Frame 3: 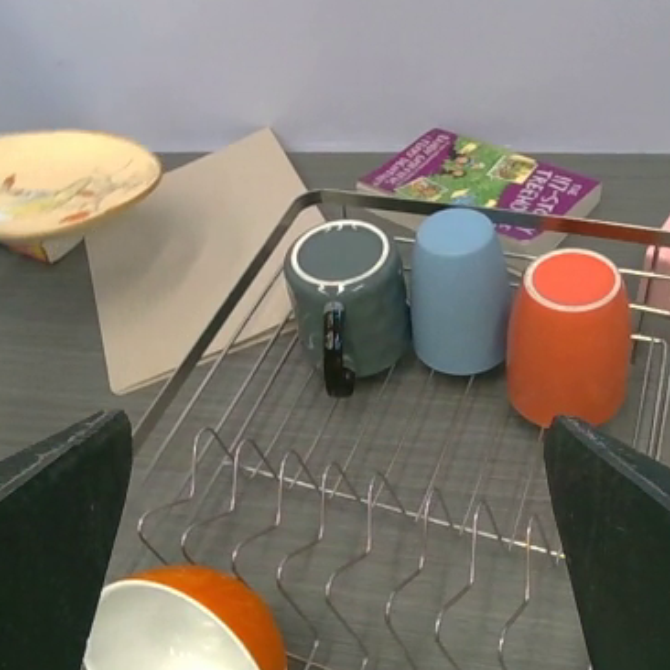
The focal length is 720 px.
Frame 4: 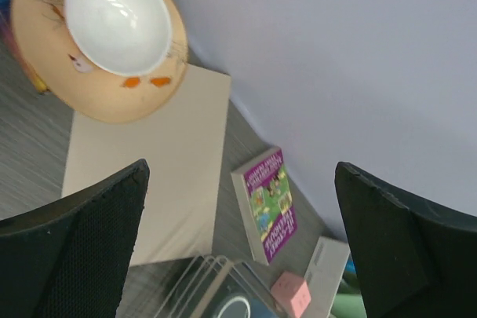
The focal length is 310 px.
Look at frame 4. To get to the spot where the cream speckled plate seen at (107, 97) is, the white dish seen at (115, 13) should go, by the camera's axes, 3 cm left, 9 cm down and 4 cm forward.
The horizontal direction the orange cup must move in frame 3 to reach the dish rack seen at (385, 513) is left.
